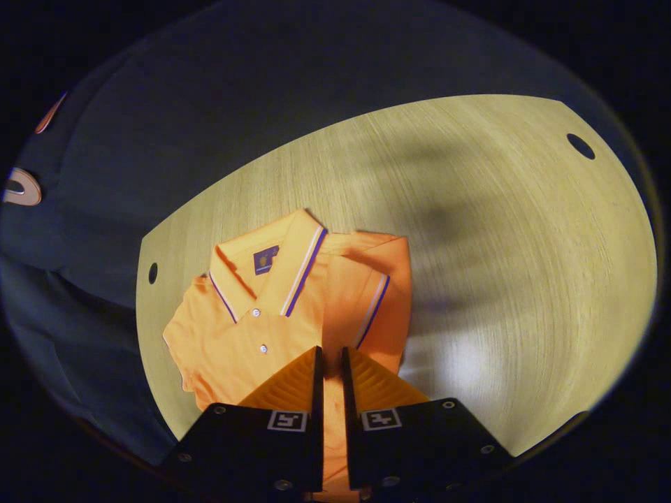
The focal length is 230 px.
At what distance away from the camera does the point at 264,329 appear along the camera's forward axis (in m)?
0.211

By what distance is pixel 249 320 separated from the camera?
22.0 centimetres

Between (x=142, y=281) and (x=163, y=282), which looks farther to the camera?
(x=142, y=281)

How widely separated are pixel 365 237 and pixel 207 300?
210 millimetres

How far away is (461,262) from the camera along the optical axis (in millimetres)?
170

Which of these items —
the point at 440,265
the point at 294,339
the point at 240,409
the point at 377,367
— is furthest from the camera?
the point at 294,339

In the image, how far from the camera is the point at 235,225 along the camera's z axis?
282 mm

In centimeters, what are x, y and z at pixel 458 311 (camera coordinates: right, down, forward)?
(10.3, 5.6, 16.0)

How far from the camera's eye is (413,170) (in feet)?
0.683

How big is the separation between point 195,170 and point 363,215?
0.916 ft

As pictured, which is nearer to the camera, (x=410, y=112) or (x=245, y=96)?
(x=245, y=96)

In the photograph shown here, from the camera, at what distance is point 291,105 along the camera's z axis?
21.3 centimetres

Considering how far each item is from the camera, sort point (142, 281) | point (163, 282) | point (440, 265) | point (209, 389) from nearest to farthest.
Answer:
point (440, 265), point (209, 389), point (163, 282), point (142, 281)

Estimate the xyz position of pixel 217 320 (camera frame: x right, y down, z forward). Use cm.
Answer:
(-14.0, 9.3, 22.9)

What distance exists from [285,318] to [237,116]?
0.893 feet

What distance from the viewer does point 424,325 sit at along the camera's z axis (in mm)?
167

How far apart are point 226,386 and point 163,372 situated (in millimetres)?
224

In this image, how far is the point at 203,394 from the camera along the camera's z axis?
0.724 feet

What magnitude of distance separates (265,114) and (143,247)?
0.477m

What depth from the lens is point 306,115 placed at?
0.238 metres

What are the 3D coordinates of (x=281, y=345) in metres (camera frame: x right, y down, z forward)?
(-0.053, 0.106, 0.200)

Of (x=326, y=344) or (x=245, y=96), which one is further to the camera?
(x=245, y=96)

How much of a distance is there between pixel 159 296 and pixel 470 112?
61.3cm
